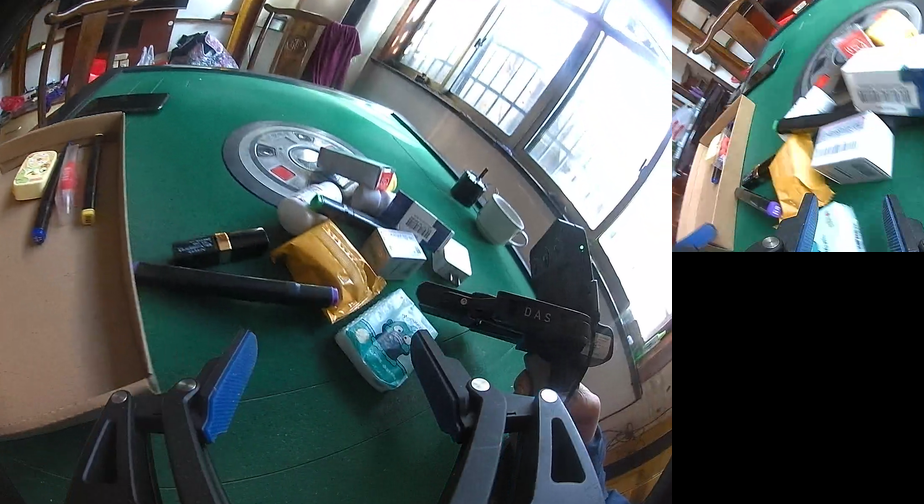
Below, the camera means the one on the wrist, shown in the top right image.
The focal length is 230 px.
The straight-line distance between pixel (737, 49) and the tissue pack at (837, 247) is 3064 millimetres.
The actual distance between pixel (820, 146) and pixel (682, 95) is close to 3654 millimetres.
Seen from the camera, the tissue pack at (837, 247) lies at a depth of 115 millimetres.
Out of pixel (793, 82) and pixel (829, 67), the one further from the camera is pixel (793, 82).
